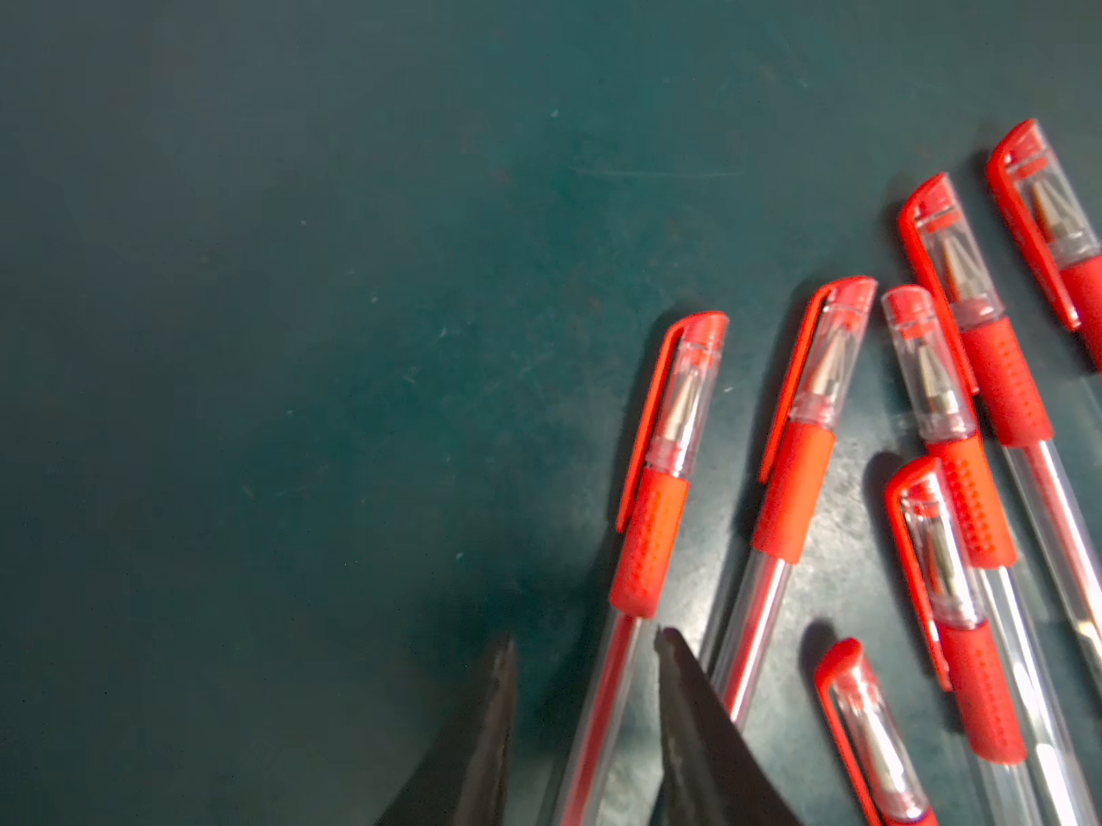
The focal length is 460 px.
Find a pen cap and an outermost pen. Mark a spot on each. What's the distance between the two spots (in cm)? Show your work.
Pen cap: at (939, 400), depth ≈ 10.9 cm
Outermost pen: at (870, 747), depth ≈ 10.3 cm
Offset in the image plane ≈ 7.5 cm
Depth offset = 10.9 − 10.3 = 0.6 cm
Straight-line distance = √(offset in the image plane² + depth offset²) = √(7.5² + 0.6²) = 7.5 cm
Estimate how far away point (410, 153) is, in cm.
11.0
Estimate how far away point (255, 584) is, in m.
0.100
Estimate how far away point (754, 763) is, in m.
0.063
